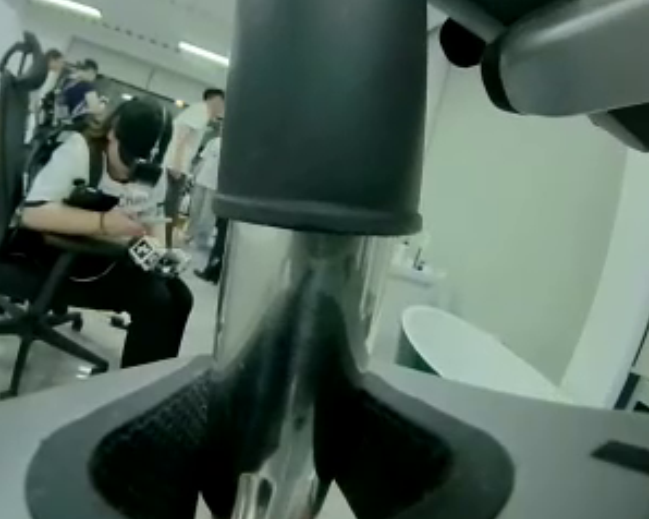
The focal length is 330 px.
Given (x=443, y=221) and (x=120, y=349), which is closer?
(x=120, y=349)

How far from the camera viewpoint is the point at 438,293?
196.6 centimetres

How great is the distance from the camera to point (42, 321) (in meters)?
0.956

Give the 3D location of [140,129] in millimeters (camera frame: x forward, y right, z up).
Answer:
(781, -515, 356)

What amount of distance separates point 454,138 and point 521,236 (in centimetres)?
97.8

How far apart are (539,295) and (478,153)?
3.401ft

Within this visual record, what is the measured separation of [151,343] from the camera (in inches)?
38.54

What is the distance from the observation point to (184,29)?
367.5 centimetres

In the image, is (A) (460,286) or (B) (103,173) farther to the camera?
(A) (460,286)

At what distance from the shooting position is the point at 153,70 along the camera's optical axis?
3.734 metres

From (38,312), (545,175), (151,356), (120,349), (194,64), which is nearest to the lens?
(38,312)

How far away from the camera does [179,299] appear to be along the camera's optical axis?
110.9cm

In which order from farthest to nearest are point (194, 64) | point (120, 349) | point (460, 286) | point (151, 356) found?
point (194, 64) > point (460, 286) > point (120, 349) > point (151, 356)

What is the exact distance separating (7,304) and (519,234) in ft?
8.304

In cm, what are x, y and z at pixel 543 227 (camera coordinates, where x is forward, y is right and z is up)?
(165.7, 117.5, 12.9)

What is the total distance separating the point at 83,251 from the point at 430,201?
7.437ft

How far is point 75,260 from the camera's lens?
2.559 ft

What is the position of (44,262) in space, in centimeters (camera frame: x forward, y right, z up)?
(78.8, -83.6, -4.5)

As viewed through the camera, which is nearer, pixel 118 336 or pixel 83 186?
pixel 83 186

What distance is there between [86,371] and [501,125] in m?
2.650

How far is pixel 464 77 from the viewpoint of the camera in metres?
2.319

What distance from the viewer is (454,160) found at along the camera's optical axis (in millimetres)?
2307

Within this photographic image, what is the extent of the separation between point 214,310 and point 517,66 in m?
2.422
